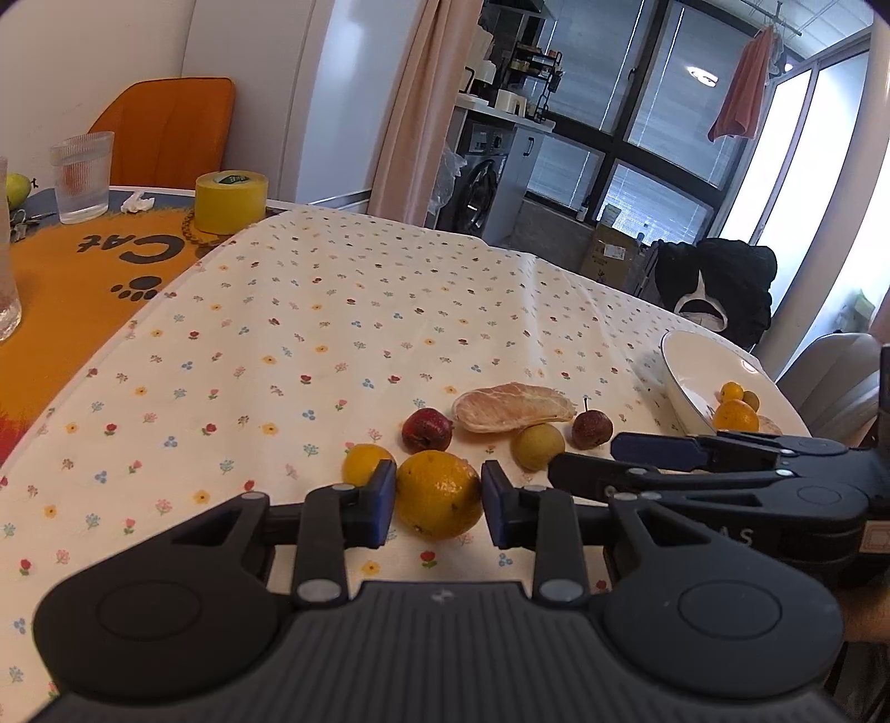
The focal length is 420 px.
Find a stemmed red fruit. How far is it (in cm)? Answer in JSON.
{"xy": [591, 430], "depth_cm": 24.1}
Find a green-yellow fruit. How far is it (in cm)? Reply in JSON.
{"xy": [538, 446], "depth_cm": 21.6}
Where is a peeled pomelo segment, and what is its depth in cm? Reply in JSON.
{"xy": [512, 407], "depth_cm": 22.4}
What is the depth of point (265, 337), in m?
0.229
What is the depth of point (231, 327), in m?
0.238
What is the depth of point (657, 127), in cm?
206.0
